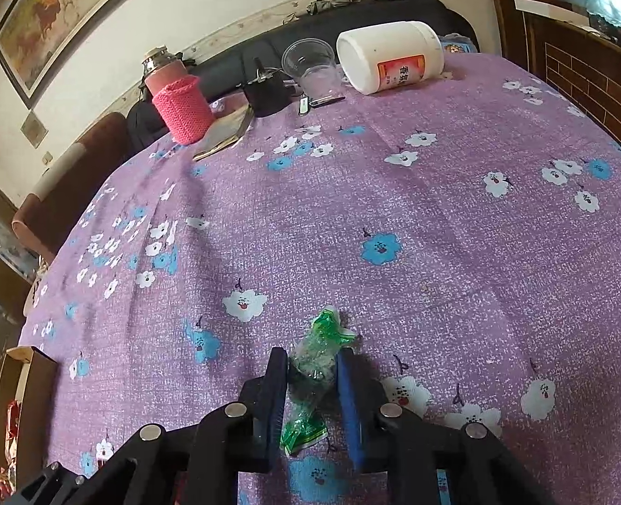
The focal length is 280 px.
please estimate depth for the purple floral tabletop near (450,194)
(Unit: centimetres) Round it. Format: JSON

{"estimate_cm": 16}

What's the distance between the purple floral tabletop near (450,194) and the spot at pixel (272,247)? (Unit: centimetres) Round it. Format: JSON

{"estimate_cm": 12}

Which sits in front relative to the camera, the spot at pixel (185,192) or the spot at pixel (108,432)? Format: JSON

{"estimate": "spot at pixel (108,432)"}

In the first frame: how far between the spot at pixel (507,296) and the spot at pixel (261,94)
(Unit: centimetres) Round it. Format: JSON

{"estimate_cm": 38}

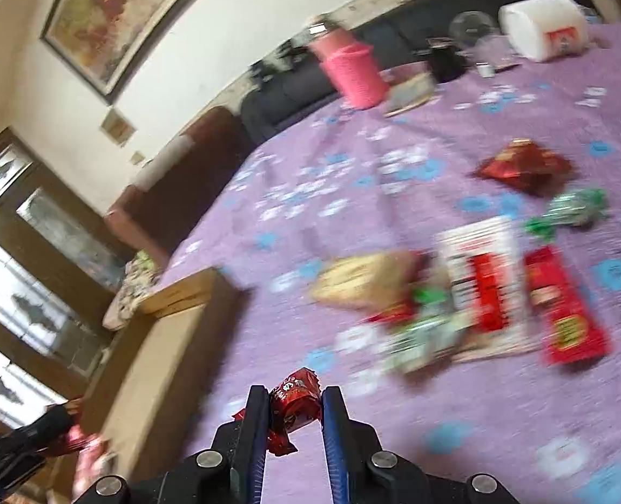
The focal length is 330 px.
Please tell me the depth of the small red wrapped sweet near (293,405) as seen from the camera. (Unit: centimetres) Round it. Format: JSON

{"estimate_cm": 10}

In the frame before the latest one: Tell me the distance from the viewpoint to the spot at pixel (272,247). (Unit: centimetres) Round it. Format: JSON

{"estimate_cm": 19}

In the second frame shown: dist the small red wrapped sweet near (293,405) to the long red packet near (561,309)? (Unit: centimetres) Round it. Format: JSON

{"estimate_cm": 13}

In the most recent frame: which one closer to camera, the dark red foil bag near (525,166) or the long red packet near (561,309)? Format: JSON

{"estimate": "long red packet"}

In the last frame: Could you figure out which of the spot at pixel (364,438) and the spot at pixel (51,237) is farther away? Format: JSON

{"estimate": "spot at pixel (51,237)"}

